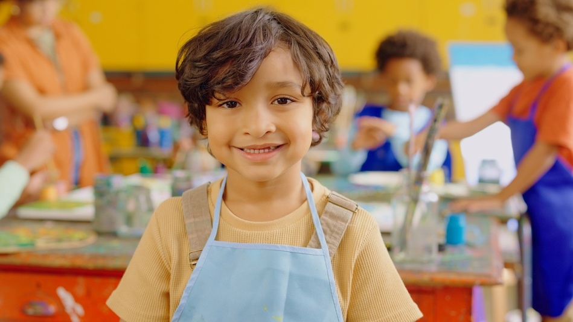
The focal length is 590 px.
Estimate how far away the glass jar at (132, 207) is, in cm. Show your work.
Opposite edges: (134, 185), (134, 237)
Actual size parallel to the image plane ≈ 13.5 cm
Size in pixels = 237 - 185 = 52 px
Distance from the camera = focal length × actual size / size in pixels = 590 × 13.5 / 52 = 153.2 cm
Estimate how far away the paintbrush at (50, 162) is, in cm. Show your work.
Opposite edges: (36, 113), (54, 181)
Actual size parallel to the image plane ≈ 27.3 cm
Size in pixels = √((54 - 36)² + (181 - 113)²) = 70 px
Distance from the camera = focal length × actual size / size in pixels = 590 × 27.3 / 70 = 230.1 cm
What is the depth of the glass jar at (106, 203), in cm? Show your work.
Opposite edges: (108, 175), (107, 233)
Actual size parallel to the image plane ≈ 15.1 cm
Size in pixels = √((108 - 107)² + (233 - 175)²) = 58 px
Distance from the camera = focal length × actual size / size in pixels = 590 × 15.1 / 58 = 153.6 cm
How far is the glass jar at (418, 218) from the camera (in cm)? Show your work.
Opposite edges: (411, 183), (411, 262)
Actual size parallel to the image plane ≈ 17.8 cm
Size in pixels = 262 - 183 = 79 px
Distance from the camera = focal length × actual size / size in pixels = 590 × 17.8 / 79 = 132.9 cm
